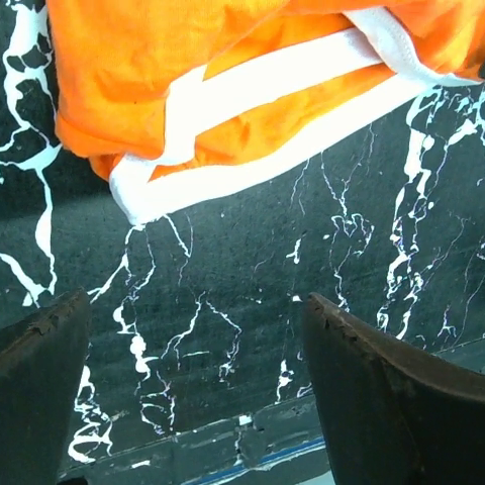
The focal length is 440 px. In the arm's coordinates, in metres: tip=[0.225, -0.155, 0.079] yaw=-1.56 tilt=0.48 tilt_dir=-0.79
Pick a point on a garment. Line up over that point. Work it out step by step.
Garment: at (216, 88)
Going straight down, the gripper lands at: (153, 226)
Error right in the picture ≈ 0.028 m
Error up in the picture ≈ 0.057 m
Picture right, in the arm's axes = (cos(yaw), sin(yaw)) = (cos(-1.56), sin(-1.56)) = (0.011, -1.000)
Picture up, in the arm's axes = (-sin(yaw), cos(yaw)) = (1.000, 0.011)
Move = error right × picture right + error up × picture up = 0.028 × (0.011, -1.000) + 0.057 × (1.000, 0.011) = (0.057, -0.027) m
New position = tip + move = (0.225, -0.155) + (0.057, -0.027) = (0.282, -0.182) m
Distance to move = √(0.057² + (-0.027)²) = 0.063 m
Lined up before the move (within 0.02 m)? 0.063 ≥ 0.02, so no
